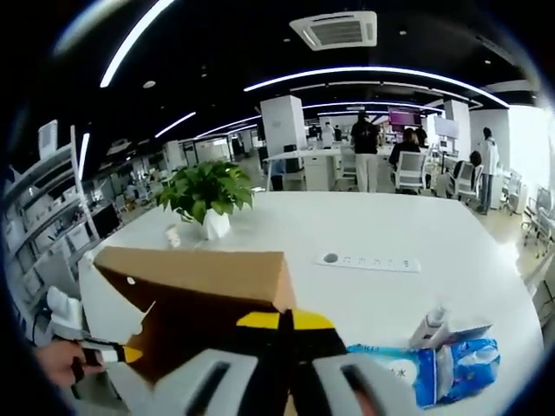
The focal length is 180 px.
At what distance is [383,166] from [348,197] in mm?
2025

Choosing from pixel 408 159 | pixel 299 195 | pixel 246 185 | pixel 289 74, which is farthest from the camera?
pixel 289 74

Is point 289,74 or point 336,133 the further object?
point 336,133

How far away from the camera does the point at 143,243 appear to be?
0.736m

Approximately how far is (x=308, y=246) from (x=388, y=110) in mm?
3080

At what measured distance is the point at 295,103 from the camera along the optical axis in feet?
15.301

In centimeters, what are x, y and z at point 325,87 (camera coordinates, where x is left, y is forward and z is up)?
(-116.1, 415.4, 396.7)

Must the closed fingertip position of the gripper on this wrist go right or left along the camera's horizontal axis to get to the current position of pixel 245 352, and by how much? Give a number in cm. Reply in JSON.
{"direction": "left", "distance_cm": 2.7}

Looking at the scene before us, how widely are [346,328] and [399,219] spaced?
50.2 cm

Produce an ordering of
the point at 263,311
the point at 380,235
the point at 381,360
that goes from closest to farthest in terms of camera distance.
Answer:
the point at 263,311 → the point at 381,360 → the point at 380,235

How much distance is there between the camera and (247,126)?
17.978ft

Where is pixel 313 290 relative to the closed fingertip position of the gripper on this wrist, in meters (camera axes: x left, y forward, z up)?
(-0.051, 0.261, -0.097)

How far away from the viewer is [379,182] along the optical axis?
2.491m

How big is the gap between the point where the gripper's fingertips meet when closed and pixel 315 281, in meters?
0.305

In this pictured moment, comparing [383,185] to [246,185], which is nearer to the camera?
[246,185]

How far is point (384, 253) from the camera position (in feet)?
1.497

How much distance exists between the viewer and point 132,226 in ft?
3.364

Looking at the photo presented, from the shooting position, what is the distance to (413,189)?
82.88 inches

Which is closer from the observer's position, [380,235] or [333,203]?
[380,235]

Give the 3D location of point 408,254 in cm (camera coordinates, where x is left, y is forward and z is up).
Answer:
(-34.9, 42.9, -8.9)

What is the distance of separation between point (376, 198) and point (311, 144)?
4.715 metres

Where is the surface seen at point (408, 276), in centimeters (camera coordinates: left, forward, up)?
(-29.9, 36.1, -13.0)

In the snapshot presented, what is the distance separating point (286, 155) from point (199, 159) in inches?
141.69

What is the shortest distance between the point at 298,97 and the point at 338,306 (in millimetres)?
6408

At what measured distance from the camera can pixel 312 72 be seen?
2837mm

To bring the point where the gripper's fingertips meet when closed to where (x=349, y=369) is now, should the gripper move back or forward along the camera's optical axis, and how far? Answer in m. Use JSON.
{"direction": "back", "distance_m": 0.079}

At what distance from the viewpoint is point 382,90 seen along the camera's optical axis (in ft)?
12.939
